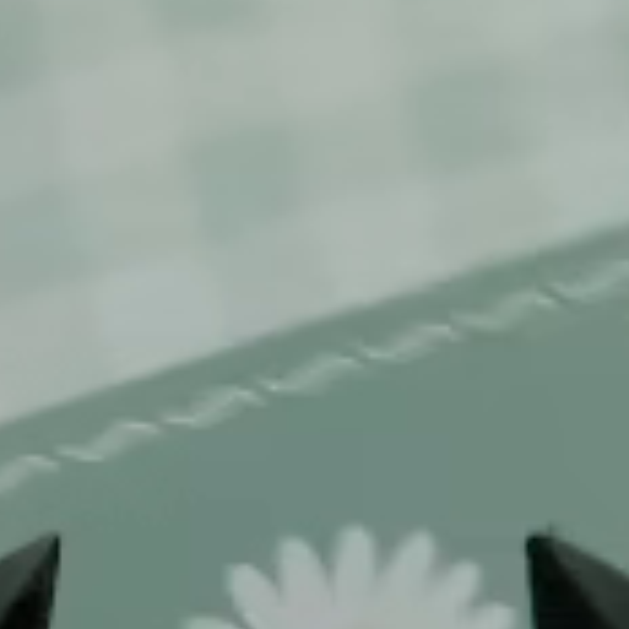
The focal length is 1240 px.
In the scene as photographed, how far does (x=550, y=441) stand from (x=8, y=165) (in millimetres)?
224

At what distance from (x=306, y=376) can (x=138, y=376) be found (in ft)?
0.199

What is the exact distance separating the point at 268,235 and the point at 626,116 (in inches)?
5.71

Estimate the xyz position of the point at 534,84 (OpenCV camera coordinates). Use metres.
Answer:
(0.084, -0.088, 0.479)

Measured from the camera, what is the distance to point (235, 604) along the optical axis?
42.7 centimetres

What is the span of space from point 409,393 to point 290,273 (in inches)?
2.43

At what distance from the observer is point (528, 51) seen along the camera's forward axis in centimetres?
48.2

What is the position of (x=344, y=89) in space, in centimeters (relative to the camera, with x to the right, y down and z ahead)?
(1.1, -8.6, 47.5)

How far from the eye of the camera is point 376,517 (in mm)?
439

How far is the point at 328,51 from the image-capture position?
47.8cm

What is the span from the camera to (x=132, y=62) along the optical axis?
1.555 ft

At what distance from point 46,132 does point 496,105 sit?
0.171 metres

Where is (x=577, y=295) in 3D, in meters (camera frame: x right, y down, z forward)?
(0.097, -0.007, 0.461)

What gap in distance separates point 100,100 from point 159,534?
0.165 meters

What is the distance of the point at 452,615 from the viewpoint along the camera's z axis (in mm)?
432

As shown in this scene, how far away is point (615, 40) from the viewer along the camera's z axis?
19.11 inches

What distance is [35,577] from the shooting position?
0.176 metres

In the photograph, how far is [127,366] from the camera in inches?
17.59
